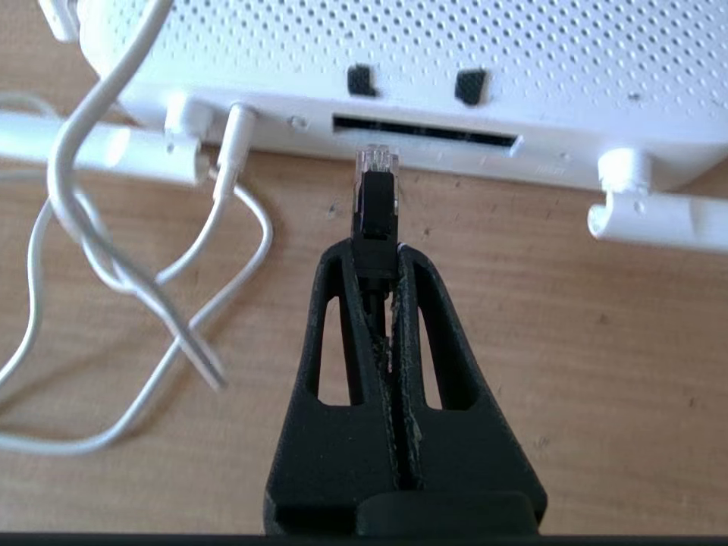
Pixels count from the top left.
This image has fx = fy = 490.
The distance between the lens and the router at 528,61 is 14.4 centimeters.
Pixel 500,384 lies at a distance from pixel 198,327 of about 9.7 centimeters.
In camera coordinates, pixel 498,320 has a depth of 15.9 centimeters.
